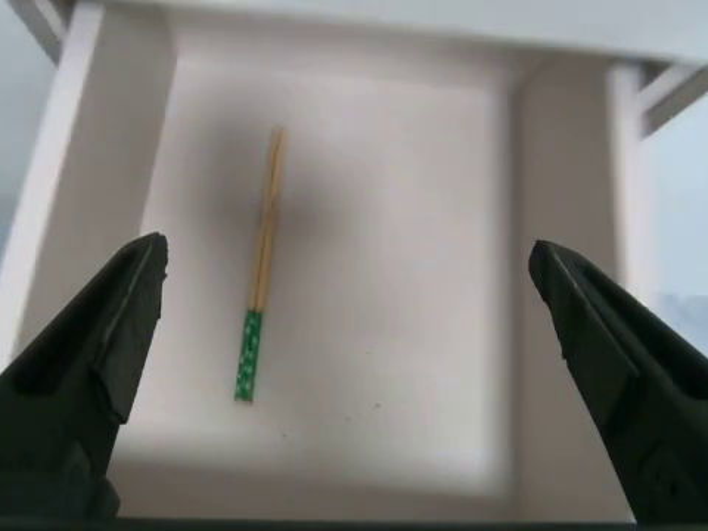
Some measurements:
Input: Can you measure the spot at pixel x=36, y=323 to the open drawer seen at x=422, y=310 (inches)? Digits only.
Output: 11
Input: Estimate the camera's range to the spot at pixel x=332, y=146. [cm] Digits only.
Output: 43
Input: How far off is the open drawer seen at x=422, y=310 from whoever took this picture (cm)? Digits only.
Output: 40
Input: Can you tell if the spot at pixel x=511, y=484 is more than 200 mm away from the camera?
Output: Yes
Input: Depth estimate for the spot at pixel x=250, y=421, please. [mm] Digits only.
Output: 363
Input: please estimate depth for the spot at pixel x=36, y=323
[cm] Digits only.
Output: 25
